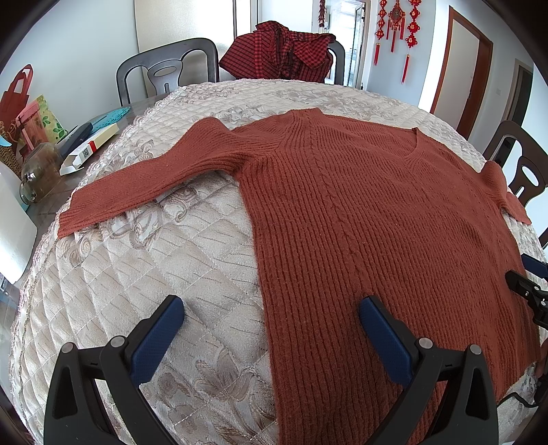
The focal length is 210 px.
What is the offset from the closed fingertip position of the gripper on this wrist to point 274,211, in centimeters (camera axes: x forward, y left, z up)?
(2.3, -0.3, 5.3)

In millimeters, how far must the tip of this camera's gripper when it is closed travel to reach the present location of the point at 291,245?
32

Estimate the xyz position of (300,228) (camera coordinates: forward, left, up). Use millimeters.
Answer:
(143, -20, 5)

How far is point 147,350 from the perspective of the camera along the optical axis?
0.066 m

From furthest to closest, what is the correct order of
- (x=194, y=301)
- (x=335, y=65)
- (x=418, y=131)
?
(x=335, y=65)
(x=418, y=131)
(x=194, y=301)

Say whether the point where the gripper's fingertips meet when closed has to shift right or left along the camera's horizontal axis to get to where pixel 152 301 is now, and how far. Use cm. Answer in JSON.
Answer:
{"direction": "left", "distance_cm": 7.7}

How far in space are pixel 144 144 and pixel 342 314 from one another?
1.061 feet

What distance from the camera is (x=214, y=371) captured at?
0.095 meters

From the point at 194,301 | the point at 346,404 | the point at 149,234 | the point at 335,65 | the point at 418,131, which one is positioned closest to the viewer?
the point at 346,404

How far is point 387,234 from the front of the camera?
14.0cm

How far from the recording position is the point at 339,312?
0.110m

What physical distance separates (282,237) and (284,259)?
0.017 meters

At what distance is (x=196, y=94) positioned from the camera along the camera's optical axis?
16.36 inches

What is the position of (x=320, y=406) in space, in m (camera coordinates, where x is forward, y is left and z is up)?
(0.079, -0.025, -0.086)

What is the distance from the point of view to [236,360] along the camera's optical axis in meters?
0.100

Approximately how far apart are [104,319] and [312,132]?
27.8cm

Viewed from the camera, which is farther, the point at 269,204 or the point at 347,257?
the point at 269,204

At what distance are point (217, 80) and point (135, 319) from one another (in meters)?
0.832

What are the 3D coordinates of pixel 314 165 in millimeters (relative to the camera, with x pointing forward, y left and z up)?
(185, -41, 65)

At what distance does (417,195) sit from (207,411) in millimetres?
242

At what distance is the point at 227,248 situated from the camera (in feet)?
0.476

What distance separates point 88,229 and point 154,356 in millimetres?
168

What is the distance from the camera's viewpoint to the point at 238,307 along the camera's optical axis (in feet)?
0.391

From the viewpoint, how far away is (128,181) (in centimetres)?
17.7

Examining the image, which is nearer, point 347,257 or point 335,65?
point 347,257

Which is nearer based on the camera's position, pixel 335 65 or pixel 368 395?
pixel 368 395

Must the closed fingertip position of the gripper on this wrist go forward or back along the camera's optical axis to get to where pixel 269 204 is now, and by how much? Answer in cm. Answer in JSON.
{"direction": "forward", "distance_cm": 2.7}
